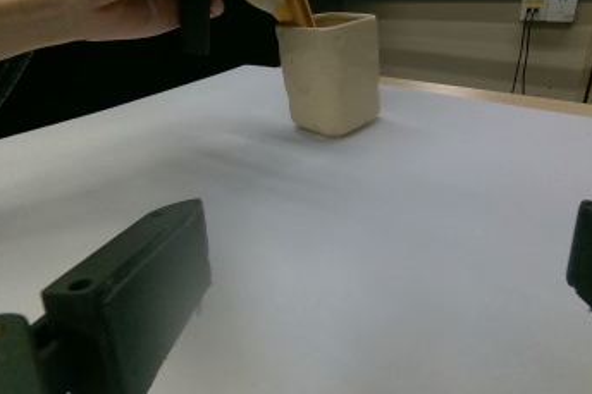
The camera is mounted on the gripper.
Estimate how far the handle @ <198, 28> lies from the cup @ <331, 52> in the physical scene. 122 mm
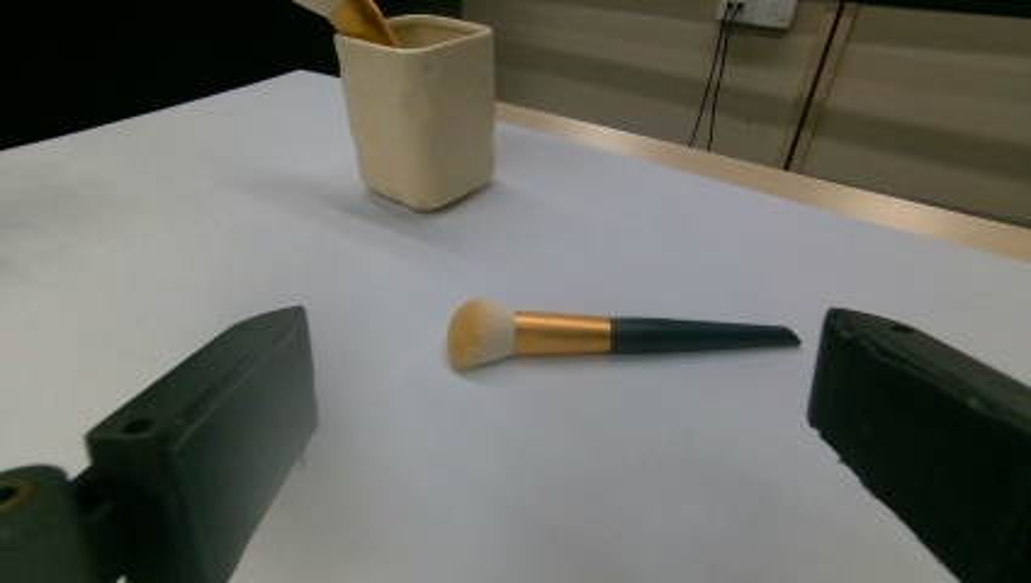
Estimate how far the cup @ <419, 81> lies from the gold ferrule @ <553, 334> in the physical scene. 170 mm
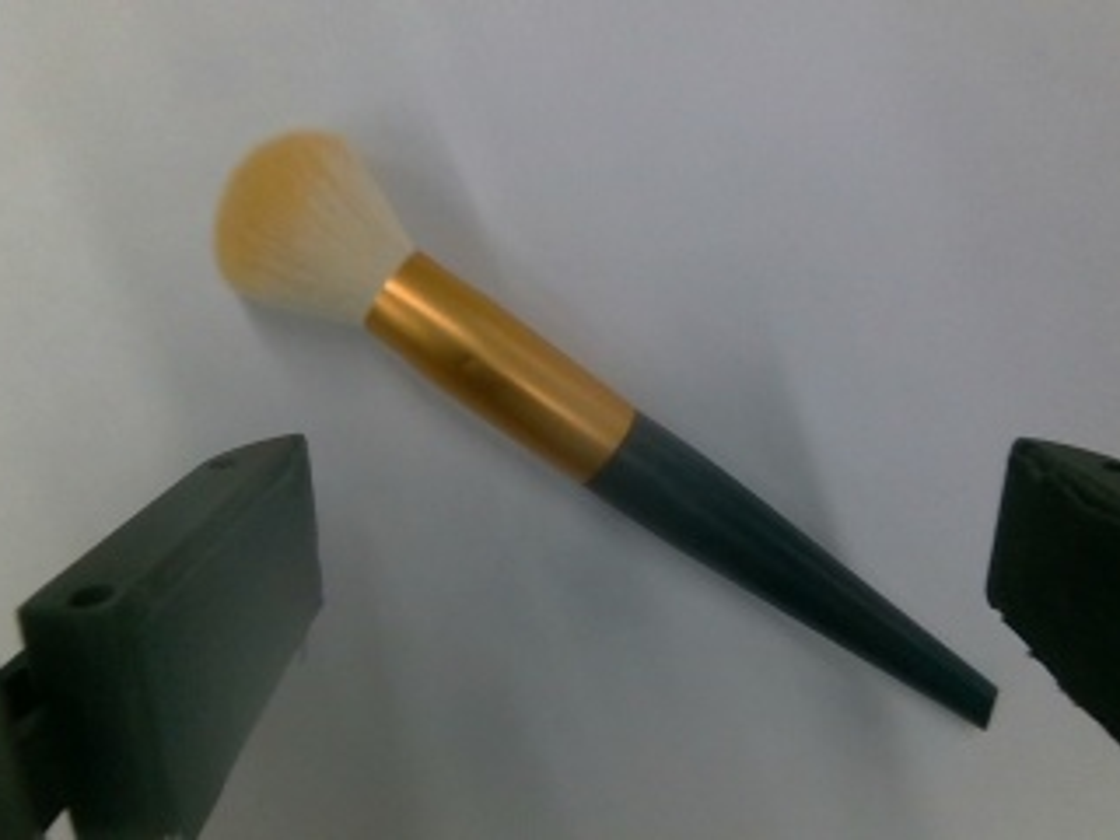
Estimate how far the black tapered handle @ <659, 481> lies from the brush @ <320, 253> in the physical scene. 67 mm
